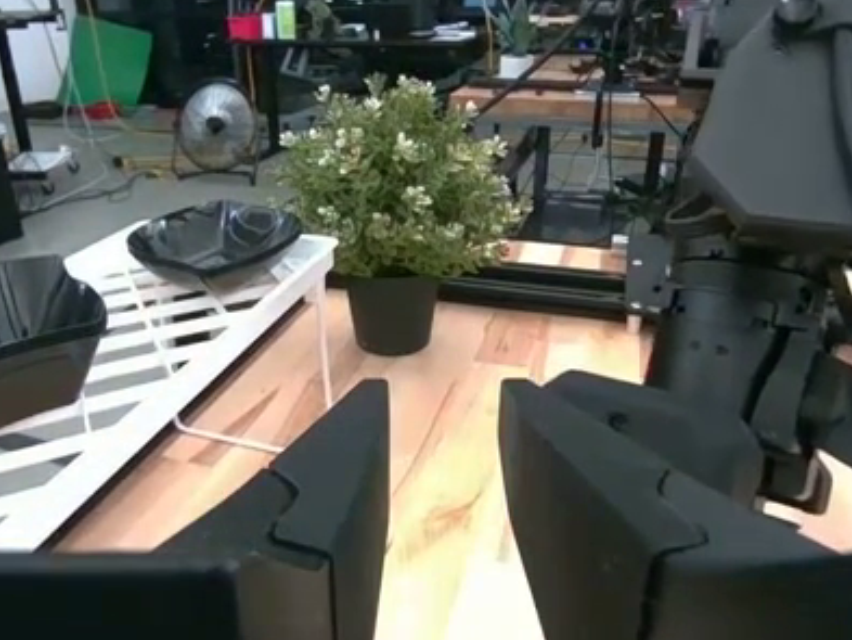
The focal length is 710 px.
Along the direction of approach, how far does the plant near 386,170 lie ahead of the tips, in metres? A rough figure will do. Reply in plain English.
Depth-wise, along the approach, the plant near 386,170 lies in front of the fingers by 0.41 m.

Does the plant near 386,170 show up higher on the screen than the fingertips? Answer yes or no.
Yes.

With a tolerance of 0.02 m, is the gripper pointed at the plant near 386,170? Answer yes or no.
No.

